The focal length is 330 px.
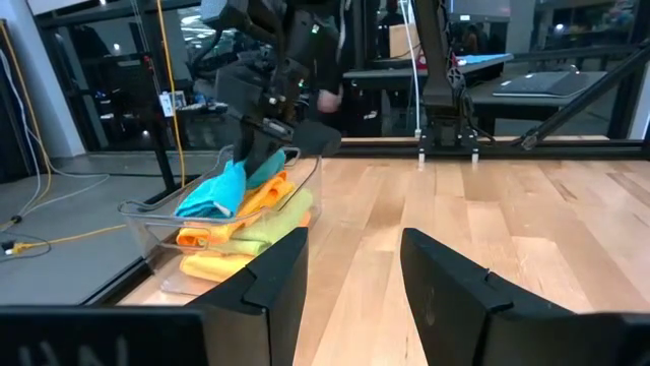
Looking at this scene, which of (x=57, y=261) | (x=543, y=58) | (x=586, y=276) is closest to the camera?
(x=586, y=276)

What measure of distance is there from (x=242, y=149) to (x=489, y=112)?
0.998 meters

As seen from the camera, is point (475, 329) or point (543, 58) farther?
point (543, 58)

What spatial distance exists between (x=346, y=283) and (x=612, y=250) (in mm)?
294

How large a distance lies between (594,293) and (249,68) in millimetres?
402

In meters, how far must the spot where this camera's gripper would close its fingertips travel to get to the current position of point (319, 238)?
0.335

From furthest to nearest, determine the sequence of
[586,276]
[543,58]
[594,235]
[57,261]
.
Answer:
[543,58], [57,261], [594,235], [586,276]

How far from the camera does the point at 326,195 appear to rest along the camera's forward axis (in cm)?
55.9

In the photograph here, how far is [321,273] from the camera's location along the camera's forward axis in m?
0.373

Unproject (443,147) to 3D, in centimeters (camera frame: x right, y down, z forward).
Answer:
(24.4, -8.2, 69.4)

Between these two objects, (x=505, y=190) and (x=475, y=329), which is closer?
(x=475, y=329)

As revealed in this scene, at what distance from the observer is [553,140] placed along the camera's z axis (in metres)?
0.698

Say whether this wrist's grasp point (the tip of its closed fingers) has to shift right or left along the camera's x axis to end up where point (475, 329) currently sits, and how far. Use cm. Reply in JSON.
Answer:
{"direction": "right", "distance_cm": 1.8}

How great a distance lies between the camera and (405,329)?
0.290m

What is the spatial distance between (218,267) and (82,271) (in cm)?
21.4

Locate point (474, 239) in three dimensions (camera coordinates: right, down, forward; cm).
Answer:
(18.0, 6.5, 40.2)

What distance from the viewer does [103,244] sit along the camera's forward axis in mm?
500

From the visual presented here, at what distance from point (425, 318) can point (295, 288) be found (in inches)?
1.56

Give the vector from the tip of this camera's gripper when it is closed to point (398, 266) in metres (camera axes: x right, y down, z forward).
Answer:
(0.069, 0.071, 0.259)

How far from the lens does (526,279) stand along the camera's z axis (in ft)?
1.082

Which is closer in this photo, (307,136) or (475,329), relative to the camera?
(475,329)

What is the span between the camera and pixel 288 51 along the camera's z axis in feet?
1.164

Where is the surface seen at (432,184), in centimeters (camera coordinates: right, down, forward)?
(17.6, -0.3, 55.3)

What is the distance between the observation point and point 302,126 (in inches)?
14.47

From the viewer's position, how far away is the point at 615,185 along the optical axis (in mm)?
487

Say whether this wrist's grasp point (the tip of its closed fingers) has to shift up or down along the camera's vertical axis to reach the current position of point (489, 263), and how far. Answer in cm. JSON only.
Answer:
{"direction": "down", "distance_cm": 6.6}

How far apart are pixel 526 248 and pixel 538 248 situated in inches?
0.51
